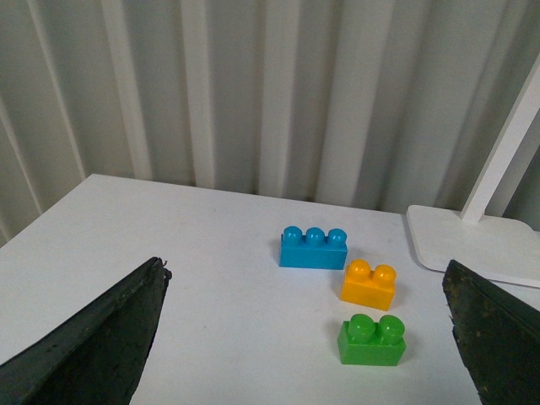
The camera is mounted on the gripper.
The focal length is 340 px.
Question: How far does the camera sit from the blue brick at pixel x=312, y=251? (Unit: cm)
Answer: Its depth is about 48.9 centimeters.

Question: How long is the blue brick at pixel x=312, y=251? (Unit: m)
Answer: I make the blue brick at pixel x=312, y=251 about 0.095 meters.

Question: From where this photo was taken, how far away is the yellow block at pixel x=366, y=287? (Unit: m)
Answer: Depth: 0.434 meters.

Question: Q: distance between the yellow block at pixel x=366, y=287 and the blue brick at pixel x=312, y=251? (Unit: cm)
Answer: roughly 9.3 centimeters

